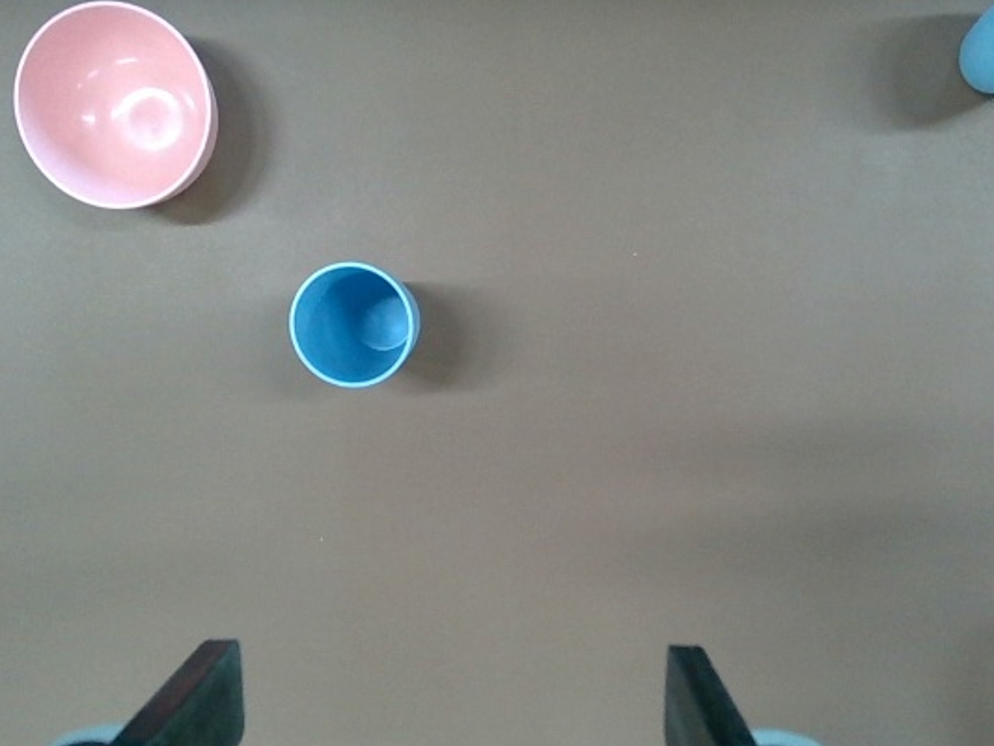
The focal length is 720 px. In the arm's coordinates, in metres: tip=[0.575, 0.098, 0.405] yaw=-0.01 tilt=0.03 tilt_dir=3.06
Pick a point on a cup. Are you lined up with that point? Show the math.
Cup: pixel (351, 317)
Going straight down, the gripper lands at: (505, 416)
Gap right in the image ≈ -0.117 m
Gap up in the image ≈ 0.079 m
Image right, in the arm's axes = (cos(yaw), sin(yaw)) = (cos(-0.01), sin(-0.01)) = (1.000, -0.010)
Image up, in the arm's axes = (-sin(yaw), cos(yaw)) = (0.010, 1.000)
Move = gap right × image right + gap up × image up = -0.117 × (1.000, -0.010) + 0.079 × (0.010, 1.000) = (-0.116, 0.080) m
Goal = tip + move = (0.575, 0.098) + (-0.116, 0.080) = (0.459, 0.178) m
Distance to move = √((-0.116)² + 0.080²) = 0.141 m
Lined up (within 0.02 m)? 0.141 ≥ 0.02, so no
